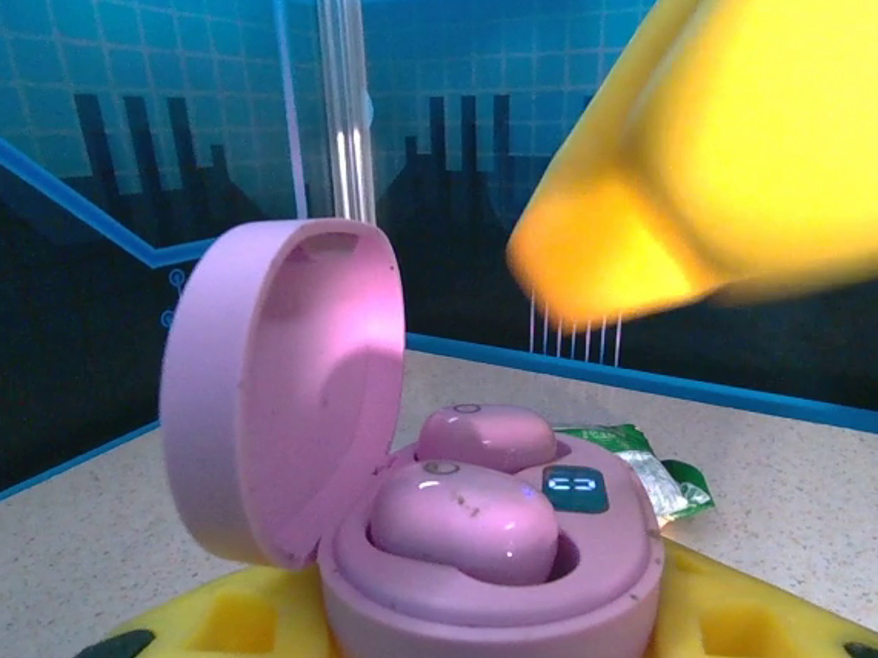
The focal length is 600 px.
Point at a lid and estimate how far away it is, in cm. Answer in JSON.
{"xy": [280, 388], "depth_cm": 7.2}
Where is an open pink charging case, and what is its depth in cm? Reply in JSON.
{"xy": [503, 618], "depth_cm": 5.2}
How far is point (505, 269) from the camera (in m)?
0.749
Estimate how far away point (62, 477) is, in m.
0.486
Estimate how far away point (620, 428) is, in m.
0.486
